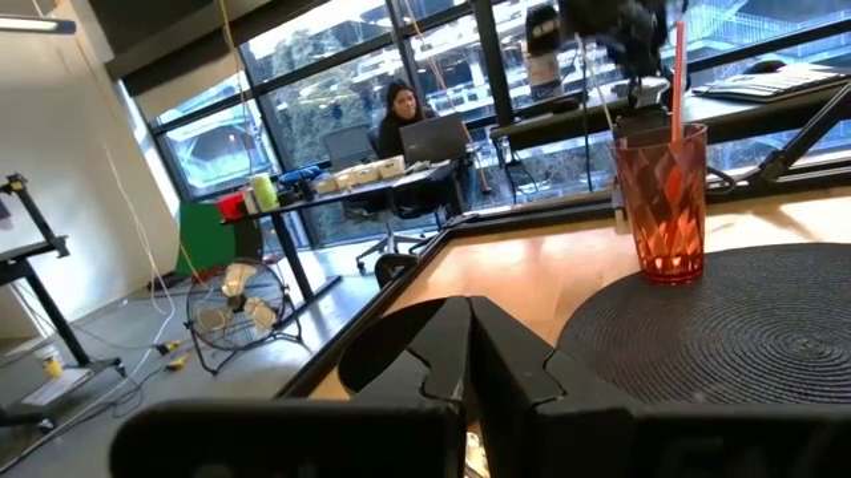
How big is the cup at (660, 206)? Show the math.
Physical span ≈ 17.4 cm
Opposite edges: (660, 129), (660, 282)
Span in pixels = 282 - 129 = 153 px
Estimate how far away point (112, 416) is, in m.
2.31
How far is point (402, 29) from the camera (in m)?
3.34
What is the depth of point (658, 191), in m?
0.44
